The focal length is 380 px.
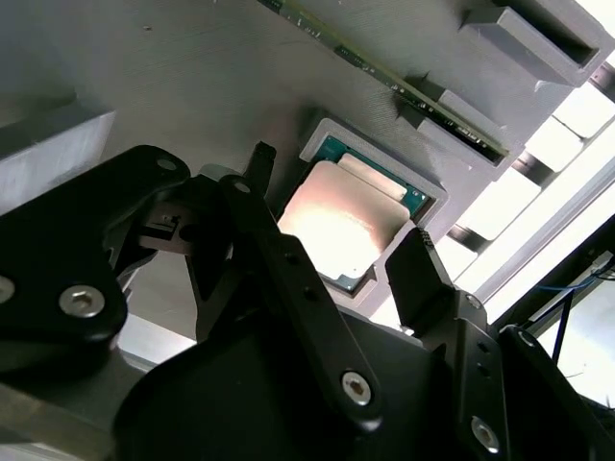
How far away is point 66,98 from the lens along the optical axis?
141 millimetres

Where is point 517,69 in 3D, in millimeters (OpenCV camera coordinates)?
(74, -56, 133)

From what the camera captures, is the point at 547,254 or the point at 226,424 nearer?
the point at 226,424

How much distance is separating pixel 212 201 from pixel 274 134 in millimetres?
49

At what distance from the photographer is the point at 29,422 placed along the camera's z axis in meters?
0.055

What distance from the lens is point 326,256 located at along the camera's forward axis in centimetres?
15.6

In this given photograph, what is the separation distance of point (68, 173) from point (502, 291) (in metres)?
0.199

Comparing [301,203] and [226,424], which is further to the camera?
[301,203]

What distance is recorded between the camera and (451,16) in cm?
12.6

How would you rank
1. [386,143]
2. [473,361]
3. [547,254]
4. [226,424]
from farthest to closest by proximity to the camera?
[547,254], [386,143], [473,361], [226,424]

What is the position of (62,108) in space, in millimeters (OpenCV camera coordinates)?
(-86, -42, 133)

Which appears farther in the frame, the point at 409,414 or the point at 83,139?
the point at 83,139

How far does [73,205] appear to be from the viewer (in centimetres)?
8.0

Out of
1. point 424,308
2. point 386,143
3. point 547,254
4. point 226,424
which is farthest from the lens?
point 547,254

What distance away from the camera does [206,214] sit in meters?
0.106

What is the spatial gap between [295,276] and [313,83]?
0.082 metres

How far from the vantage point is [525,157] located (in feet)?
0.516

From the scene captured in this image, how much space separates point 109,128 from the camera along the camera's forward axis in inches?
5.74

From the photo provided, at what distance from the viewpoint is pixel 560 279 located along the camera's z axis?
1031 mm

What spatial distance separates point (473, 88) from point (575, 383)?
1.514 m

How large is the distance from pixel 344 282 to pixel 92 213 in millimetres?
109

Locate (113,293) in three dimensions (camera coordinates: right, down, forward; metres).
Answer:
(-0.034, 0.011, 0.067)

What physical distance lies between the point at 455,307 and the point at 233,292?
65 millimetres
